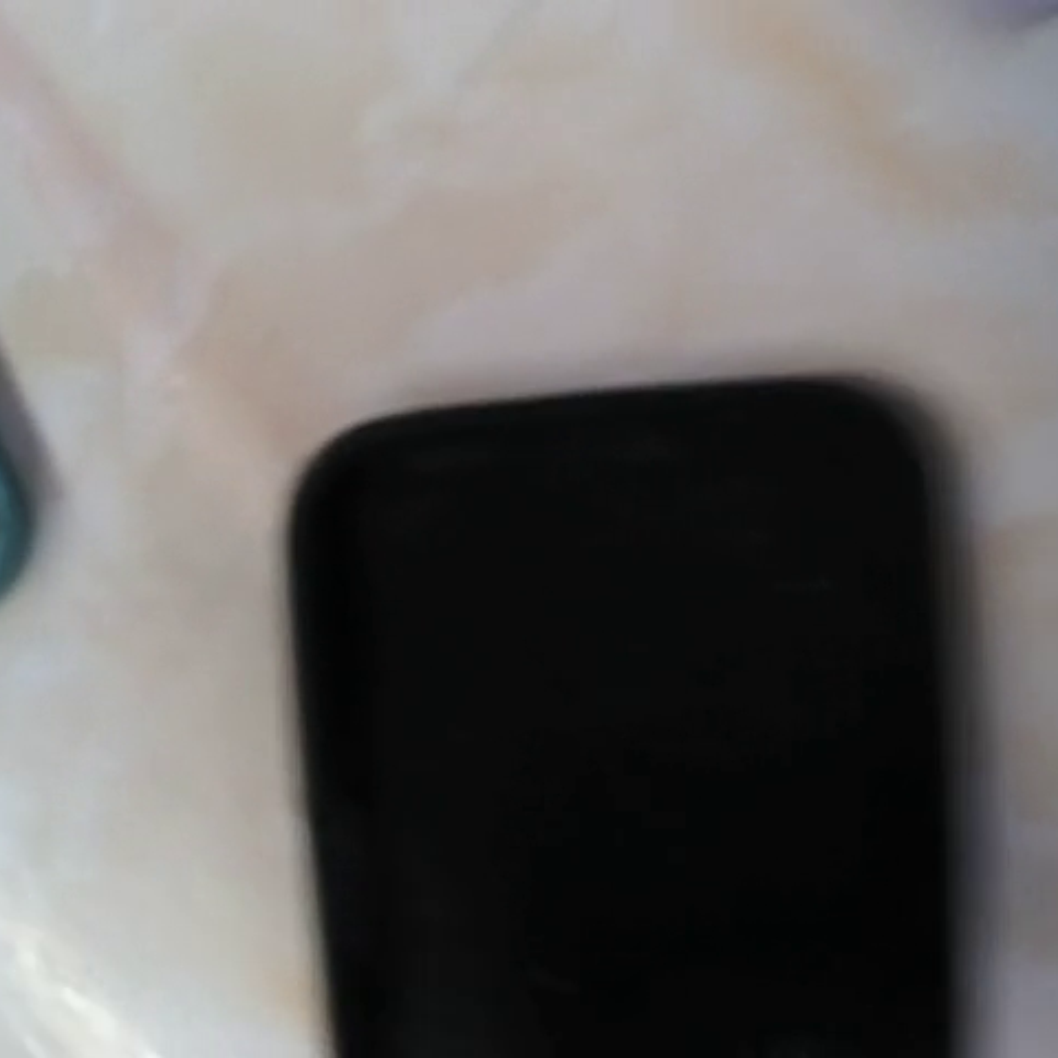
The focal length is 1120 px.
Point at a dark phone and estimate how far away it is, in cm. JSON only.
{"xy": [624, 673], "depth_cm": 12.9}
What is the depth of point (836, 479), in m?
0.130
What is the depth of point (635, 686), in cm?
12.9
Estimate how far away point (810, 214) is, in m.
0.135
